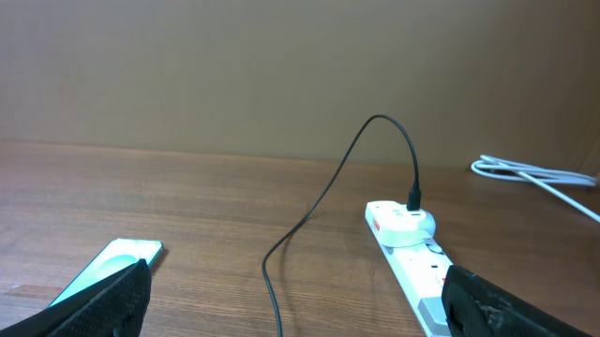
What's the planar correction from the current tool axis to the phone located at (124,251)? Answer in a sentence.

To center the phone located at (124,251) on the tool axis, the gripper moves 20.7 centimeters to the left and 16.9 centimeters down.

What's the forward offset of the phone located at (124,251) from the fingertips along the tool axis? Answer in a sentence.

The remaining forward travel before the fingers are even with the phone located at (124,251) is 21.3 centimeters.

